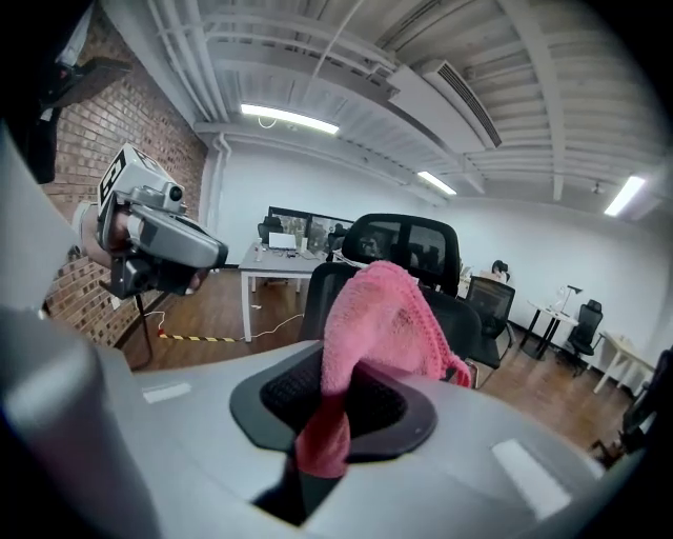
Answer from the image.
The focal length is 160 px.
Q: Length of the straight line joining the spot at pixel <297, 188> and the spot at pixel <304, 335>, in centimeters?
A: 300.6 centimeters
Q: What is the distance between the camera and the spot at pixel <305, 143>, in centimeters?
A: 222.1 centimeters
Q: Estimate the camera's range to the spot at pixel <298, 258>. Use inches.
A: 62.9 inches
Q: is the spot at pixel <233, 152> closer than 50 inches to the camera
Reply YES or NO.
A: NO
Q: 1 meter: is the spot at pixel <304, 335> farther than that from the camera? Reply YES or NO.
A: NO
